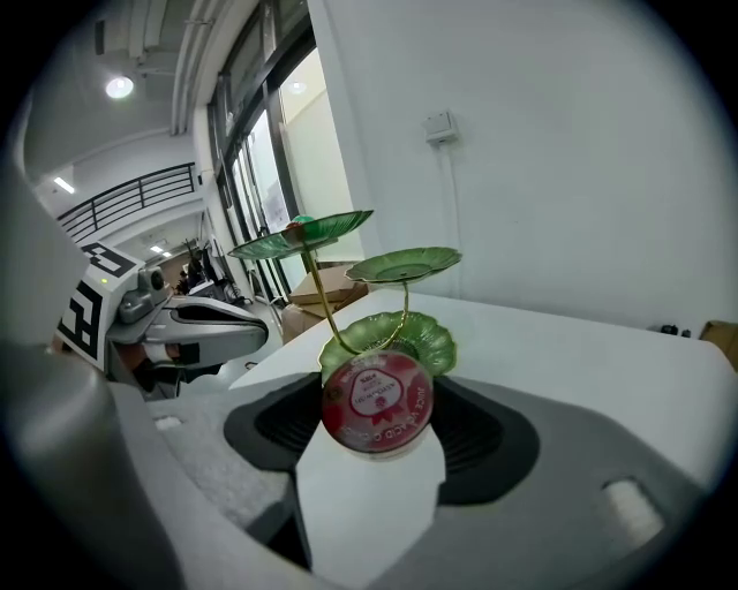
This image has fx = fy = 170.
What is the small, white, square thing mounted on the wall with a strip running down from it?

It looks like a switch or socket box.

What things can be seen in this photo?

A gripper holding a round red-topped item, a green tiered stand on a white table, cardboard boxes, a wall switch, windows and a railing.

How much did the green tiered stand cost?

The photo can't tell us that.

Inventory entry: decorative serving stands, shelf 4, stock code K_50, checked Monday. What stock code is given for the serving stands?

K_50

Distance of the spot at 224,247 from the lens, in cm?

~271.9 centimeters.

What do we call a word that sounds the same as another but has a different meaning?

Such a word is called a homophone.

